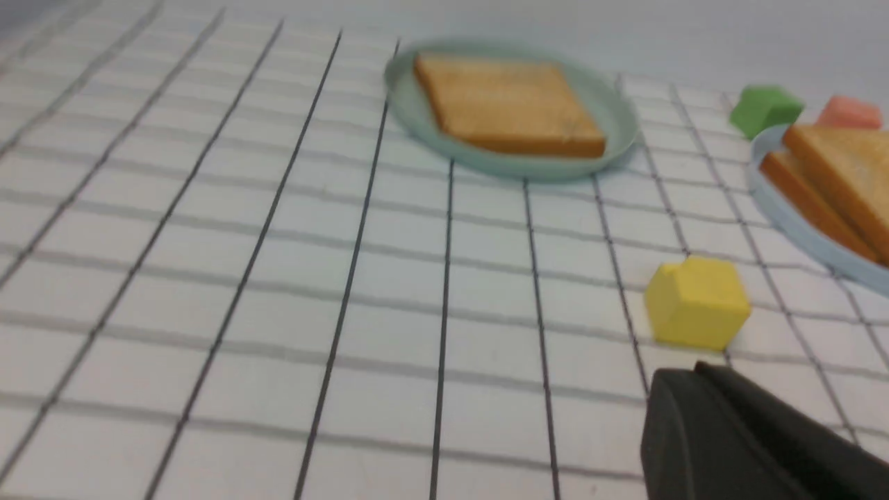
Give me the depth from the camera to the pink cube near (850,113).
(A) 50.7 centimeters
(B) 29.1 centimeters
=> A
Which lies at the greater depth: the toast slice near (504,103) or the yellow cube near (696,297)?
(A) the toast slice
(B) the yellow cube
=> A
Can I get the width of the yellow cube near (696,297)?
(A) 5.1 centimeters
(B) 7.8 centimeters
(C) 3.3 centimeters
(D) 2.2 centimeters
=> A
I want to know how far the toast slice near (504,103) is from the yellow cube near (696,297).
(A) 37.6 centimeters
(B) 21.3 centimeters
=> B
